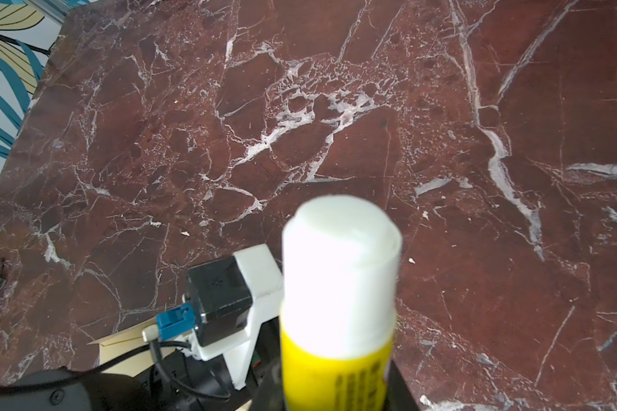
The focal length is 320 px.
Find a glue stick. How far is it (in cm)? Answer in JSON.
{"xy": [342, 239], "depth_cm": 5.7}
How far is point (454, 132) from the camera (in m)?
0.307
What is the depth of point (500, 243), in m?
0.267
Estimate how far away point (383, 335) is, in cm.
6.2
